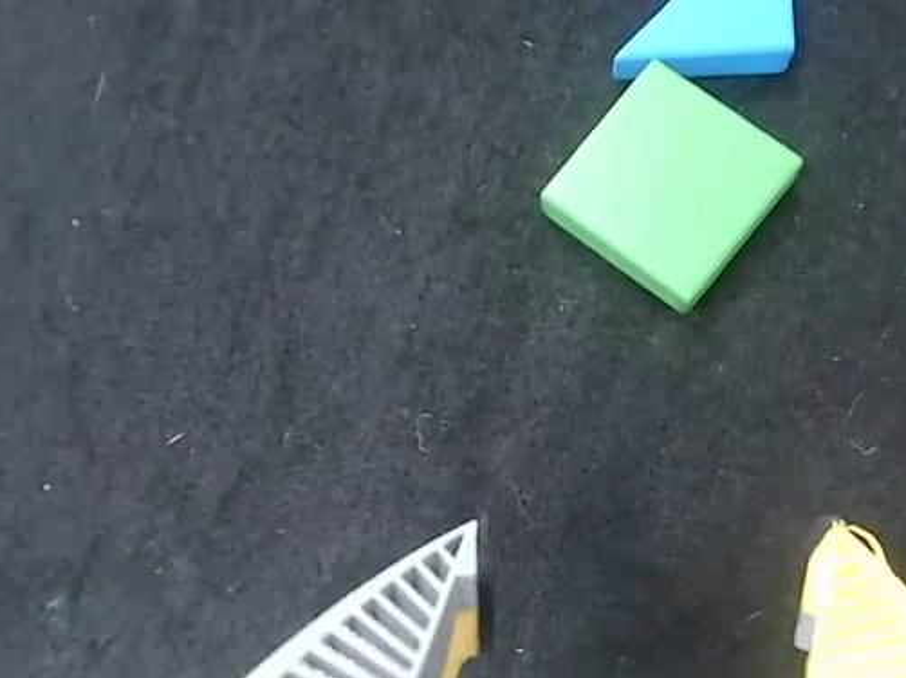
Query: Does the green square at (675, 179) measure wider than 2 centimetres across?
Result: Yes.
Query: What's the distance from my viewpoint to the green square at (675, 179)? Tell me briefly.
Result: Looks like 15.4 centimetres.
